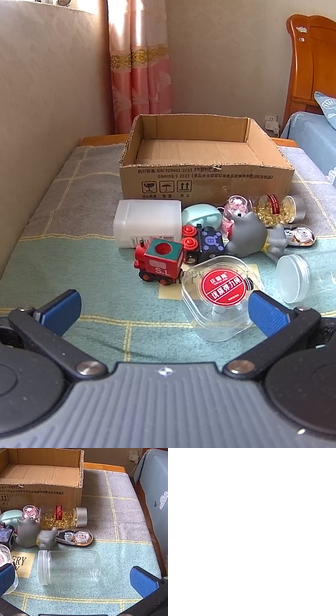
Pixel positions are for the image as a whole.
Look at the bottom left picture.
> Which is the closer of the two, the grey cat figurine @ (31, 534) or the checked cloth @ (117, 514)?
The grey cat figurine.
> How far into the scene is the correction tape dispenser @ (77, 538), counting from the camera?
~13.3 inches.
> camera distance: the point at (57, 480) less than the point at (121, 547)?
No.
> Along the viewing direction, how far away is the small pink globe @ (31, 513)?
~12.8 inches.
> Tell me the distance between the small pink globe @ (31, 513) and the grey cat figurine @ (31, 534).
~2.0 inches.
